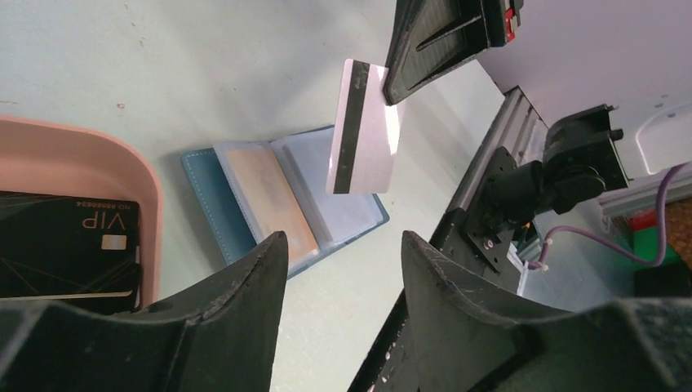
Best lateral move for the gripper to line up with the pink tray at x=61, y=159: left.
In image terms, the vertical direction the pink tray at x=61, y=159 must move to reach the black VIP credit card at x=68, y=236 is down.
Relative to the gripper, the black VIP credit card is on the left.
